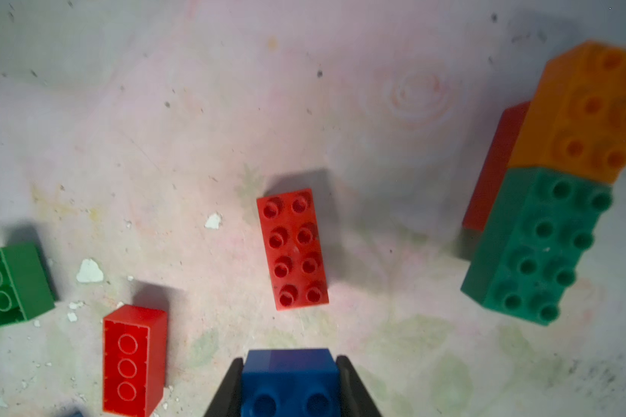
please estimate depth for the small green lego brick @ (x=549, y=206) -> Maybe 113 mm.
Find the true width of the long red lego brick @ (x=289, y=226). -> 32 mm or so.
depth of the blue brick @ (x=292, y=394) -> That's 78 mm.
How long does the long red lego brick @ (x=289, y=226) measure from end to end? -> 63 mm or so.
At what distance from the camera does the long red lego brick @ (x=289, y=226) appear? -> Depth: 147 mm.
